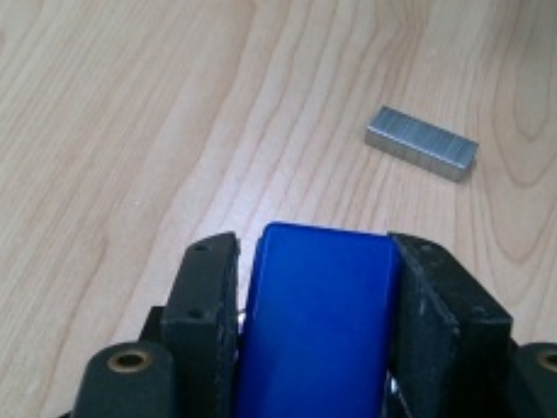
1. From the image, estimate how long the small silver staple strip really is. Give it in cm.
Around 3.6 cm long.
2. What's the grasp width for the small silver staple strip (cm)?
Something like 1.3 cm.
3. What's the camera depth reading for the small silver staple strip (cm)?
Somewhere near 17.8 cm.
